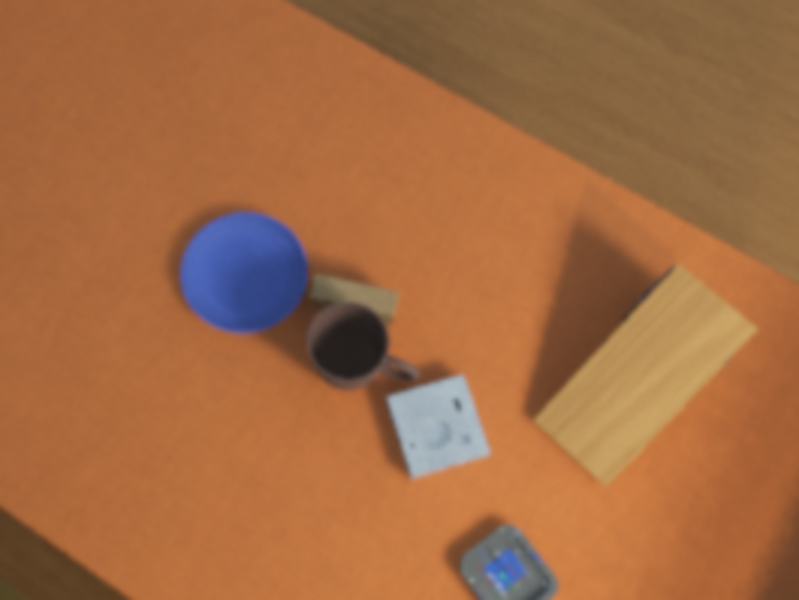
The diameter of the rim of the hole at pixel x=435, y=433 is 1.3 inches.
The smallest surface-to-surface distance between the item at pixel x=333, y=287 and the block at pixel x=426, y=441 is 3.0 inches.
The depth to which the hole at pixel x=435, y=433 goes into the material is 0.3 inches.
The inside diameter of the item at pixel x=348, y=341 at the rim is 3.1 inches.
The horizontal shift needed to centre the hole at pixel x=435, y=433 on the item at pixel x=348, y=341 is 4.8 inches.
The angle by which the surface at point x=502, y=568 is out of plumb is 90°.
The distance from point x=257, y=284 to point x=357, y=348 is 5.2 inches.
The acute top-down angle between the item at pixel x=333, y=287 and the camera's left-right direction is 12°.
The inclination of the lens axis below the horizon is 73°.
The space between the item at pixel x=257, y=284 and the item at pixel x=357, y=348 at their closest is 1.7 inches.
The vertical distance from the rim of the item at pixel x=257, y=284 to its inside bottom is 0.4 inches.
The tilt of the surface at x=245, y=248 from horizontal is 1°.
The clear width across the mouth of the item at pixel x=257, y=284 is 5.3 inches.
